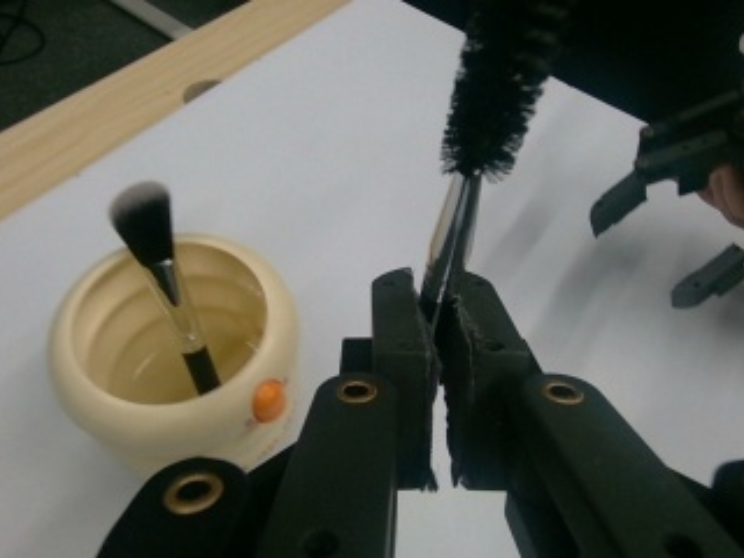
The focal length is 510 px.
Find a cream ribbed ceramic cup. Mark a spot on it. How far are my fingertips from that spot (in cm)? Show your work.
Where the fingertips would meet: at (426, 312), depth ≈ 11.4 cm
Cream ribbed ceramic cup: at (115, 317), depth ≈ 24.8 cm
Ahead = object depth - fingertip depth = 24.8 - 11.4 = 13.4 cm
Right of the fingertips ≈ -14.2 cm
Down from the fingertips ≈ 1.1 cm
Straight-line distance = √(ahead² + right² + down²) = √(13.4² + (-14.2)² + 1.1²) = 19.6 cm
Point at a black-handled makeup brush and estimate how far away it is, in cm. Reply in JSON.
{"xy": [142, 203], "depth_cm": 20.8}
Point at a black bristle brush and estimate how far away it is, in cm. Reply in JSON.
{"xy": [514, 29], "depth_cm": 7.5}
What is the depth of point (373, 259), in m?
0.369
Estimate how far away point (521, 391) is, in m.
0.074
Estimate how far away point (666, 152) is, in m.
0.300
